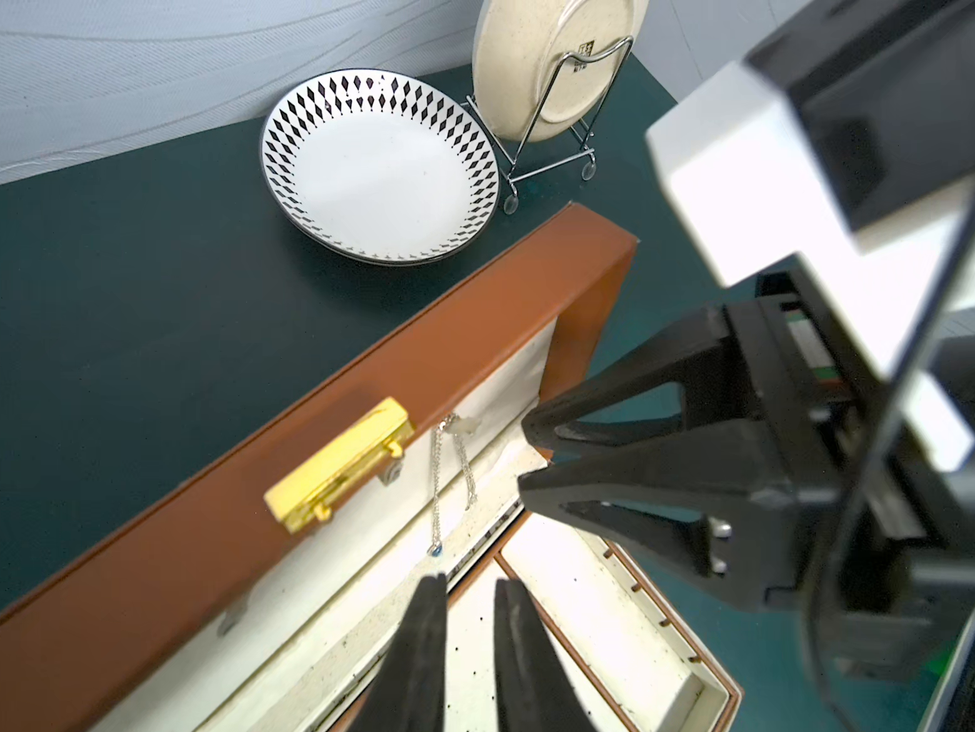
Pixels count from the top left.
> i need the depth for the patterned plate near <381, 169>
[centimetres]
40.3 cm
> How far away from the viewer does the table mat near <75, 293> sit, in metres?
0.304 m
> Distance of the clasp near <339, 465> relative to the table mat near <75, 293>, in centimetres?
34.4 cm
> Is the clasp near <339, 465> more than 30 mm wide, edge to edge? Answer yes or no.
no
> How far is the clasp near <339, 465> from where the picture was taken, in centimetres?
9.0 cm
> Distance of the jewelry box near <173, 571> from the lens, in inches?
3.3 in
